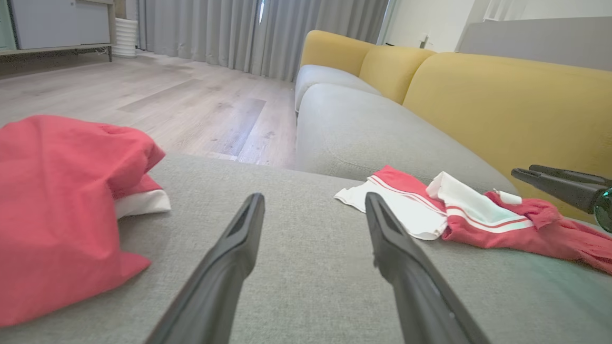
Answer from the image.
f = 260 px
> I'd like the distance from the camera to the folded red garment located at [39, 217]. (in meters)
around 0.142 m
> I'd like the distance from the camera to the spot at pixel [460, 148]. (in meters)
around 0.815 m
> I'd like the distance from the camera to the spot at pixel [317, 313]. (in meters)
around 0.177 m
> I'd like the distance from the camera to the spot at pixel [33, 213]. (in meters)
around 0.142 m
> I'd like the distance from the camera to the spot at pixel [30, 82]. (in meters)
around 1.502 m
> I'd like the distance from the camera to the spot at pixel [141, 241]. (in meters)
around 0.205 m
